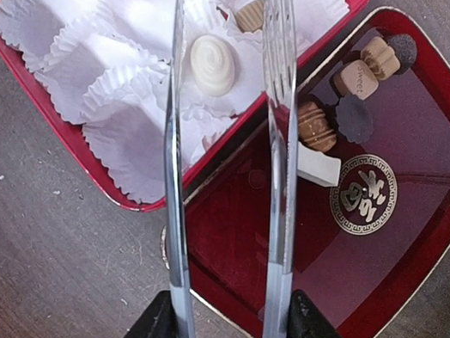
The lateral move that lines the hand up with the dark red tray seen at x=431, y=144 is 16 cm to the right.
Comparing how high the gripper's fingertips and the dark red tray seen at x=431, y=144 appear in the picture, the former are lower.
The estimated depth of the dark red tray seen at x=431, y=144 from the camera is 19 cm.
